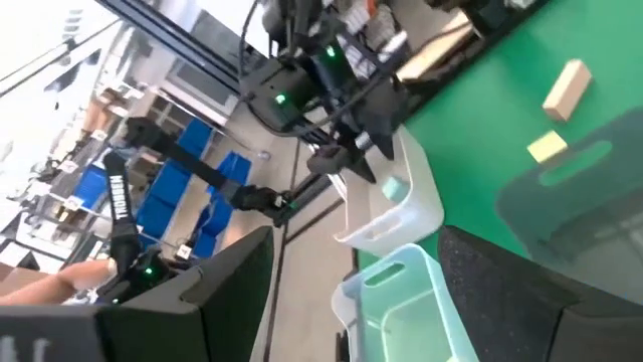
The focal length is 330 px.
1. The block seen at [575, 78] sits toward which compass direction, east or west, if this photo was taken with the camera level and looking south?
west
2. Would a small move of the gripper to the camera's right take it farther from the block seen at [575, 78]?
no
